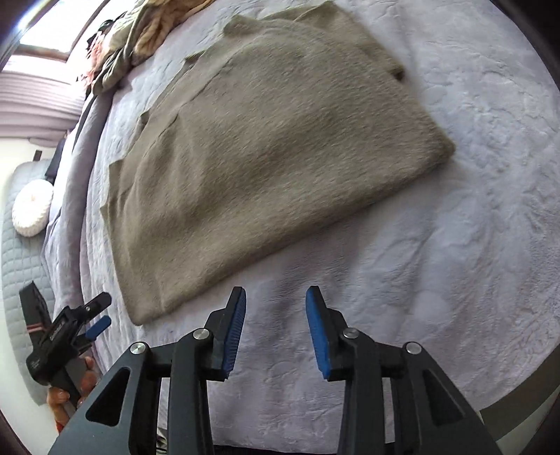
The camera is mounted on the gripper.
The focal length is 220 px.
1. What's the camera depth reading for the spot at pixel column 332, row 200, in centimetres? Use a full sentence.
The spot at pixel column 332, row 200 has a depth from the camera of 14.5 cm.
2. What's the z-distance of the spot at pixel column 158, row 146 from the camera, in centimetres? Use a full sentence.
Along the camera's viewing axis, the spot at pixel column 158, row 146 is 26.6 cm out.
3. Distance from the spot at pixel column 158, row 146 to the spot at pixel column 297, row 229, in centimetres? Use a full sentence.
As the crow flies, the spot at pixel column 297, row 229 to the spot at pixel column 158, row 146 is 25.5 cm.
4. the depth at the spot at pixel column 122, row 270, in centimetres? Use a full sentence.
The spot at pixel column 122, row 270 is at a depth of 30.9 cm.
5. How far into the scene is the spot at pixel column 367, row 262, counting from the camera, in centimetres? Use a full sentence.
The spot at pixel column 367, row 262 sits 13.1 cm from the camera.
